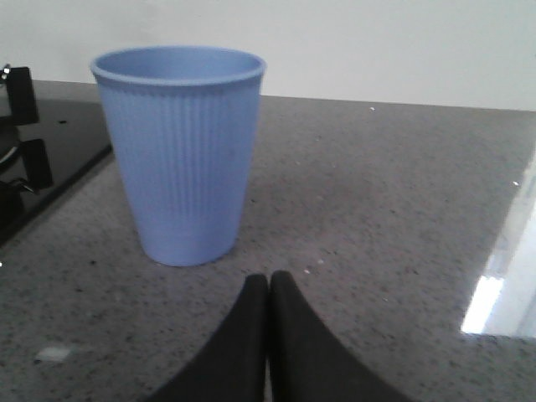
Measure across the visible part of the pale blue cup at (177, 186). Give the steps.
True size ≈ 12.9 cm
Opposite edges: (177, 46), (177, 265)
Size in pixels = 265 - 46 = 219 px
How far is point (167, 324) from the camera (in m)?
0.19
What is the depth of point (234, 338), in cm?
8.0
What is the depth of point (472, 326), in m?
0.21
